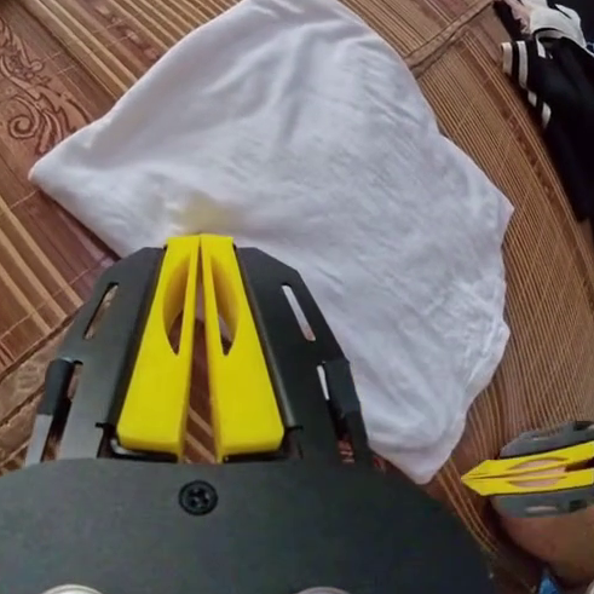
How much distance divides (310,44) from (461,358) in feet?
1.024

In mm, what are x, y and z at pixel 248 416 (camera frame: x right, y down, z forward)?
(-9, 26, 72)

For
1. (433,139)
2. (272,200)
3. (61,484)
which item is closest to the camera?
(61,484)

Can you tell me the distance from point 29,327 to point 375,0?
54.5 centimetres

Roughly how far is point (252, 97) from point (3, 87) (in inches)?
7.34

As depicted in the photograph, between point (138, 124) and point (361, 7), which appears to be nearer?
point (138, 124)

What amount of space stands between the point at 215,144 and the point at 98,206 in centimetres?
8.7

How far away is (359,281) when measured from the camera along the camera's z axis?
256 mm

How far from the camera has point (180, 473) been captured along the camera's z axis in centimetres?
5.3

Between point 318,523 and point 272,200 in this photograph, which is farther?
point 272,200

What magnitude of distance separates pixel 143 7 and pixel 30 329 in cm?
27.8

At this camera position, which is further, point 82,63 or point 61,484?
point 82,63

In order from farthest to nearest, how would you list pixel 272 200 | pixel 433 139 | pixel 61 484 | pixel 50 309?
pixel 433 139 → pixel 272 200 → pixel 50 309 → pixel 61 484

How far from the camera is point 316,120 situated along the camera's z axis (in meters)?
0.243

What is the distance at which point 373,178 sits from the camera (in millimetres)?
266

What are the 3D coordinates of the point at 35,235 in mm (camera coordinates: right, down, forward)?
(-147, -31, 152)

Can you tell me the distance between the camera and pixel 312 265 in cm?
23.3

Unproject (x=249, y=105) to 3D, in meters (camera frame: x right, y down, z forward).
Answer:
(-0.028, -0.136, 0.218)

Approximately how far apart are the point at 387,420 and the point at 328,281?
0.378 feet

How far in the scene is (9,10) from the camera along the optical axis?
140 mm

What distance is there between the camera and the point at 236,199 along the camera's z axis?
20.3cm

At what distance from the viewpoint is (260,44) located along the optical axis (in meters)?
0.227

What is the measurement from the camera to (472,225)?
0.327 m
